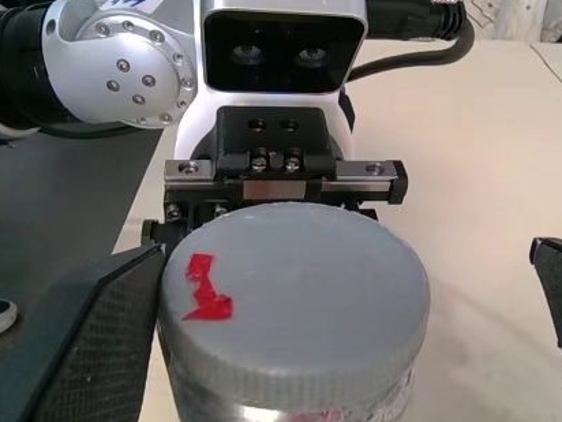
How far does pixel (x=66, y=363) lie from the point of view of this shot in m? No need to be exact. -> 0.06
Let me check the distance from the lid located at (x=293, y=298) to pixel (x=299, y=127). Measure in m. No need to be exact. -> 0.09
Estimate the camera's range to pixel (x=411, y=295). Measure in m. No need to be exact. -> 0.09
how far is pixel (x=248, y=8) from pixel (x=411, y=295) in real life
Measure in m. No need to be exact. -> 0.08
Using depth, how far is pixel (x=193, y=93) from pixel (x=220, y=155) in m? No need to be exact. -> 0.09
